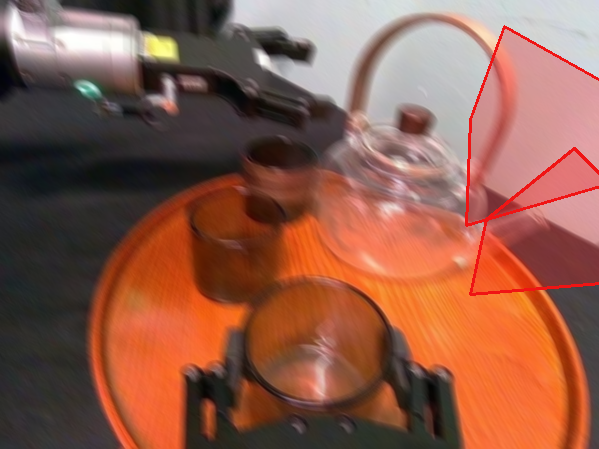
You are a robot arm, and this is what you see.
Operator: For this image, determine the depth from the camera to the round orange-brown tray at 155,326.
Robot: Approximately 24.1 centimeters
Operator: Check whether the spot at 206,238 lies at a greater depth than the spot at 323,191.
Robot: No
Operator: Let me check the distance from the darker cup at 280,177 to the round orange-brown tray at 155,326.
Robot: Approximately 14.9 centimeters
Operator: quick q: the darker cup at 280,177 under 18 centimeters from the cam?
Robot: No
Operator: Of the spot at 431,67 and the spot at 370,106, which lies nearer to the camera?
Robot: The spot at 431,67
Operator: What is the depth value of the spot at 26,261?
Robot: Approximately 28.4 centimeters
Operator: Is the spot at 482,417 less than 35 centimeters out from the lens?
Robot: Yes
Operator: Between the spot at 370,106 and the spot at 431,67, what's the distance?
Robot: Approximately 12.6 centimeters
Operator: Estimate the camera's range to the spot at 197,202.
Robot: Approximately 26.3 centimeters
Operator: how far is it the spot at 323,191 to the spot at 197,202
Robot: Approximately 10.0 centimeters
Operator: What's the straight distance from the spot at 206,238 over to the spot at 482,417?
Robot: Approximately 19.6 centimeters
